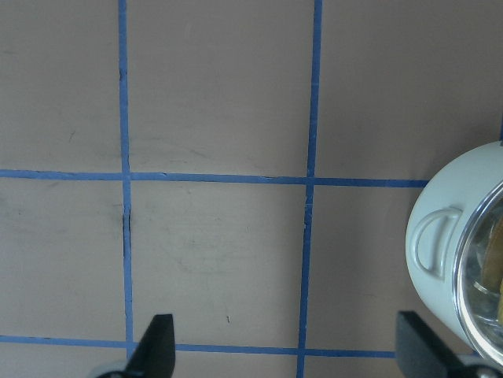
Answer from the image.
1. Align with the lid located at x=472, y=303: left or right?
From what I can see, right.
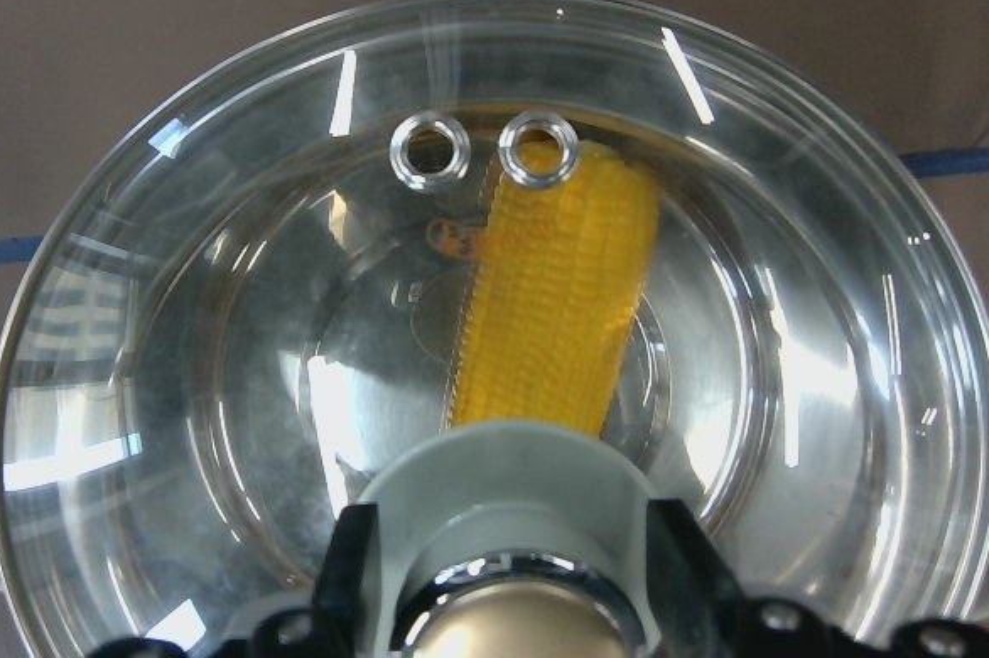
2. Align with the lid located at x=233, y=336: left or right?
From what I can see, left.
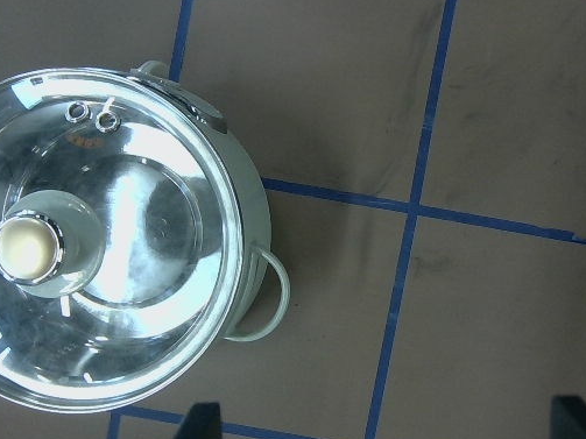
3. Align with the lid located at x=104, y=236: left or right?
From what I can see, left.
